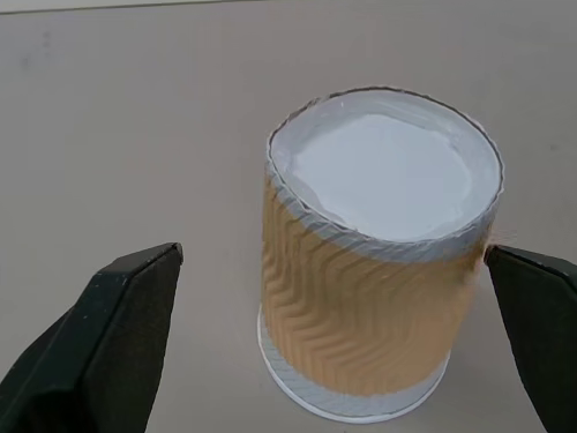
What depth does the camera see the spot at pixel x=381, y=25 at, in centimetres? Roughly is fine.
It's 30 centimetres away.
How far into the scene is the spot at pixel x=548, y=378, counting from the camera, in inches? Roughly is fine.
Close to 3 inches.
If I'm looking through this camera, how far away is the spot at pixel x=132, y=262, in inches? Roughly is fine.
Depth: 3 inches.
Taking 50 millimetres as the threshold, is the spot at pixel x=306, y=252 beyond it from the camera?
Yes.
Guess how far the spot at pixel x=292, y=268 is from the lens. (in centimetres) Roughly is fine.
The depth is 11 centimetres.
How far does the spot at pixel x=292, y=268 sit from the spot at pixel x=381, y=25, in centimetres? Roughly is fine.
Somewhere around 24 centimetres.
